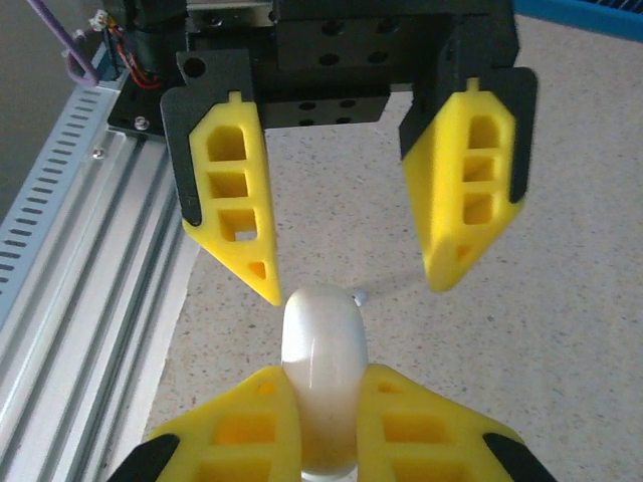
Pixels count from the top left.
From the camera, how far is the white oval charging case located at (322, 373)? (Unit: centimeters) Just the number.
8.2
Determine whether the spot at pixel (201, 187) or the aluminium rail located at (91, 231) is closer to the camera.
spot at pixel (201, 187)
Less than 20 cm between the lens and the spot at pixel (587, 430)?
No.
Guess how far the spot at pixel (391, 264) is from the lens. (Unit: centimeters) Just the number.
37.9
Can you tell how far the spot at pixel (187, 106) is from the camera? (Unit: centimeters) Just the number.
11.1
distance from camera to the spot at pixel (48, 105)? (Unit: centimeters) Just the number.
39.9
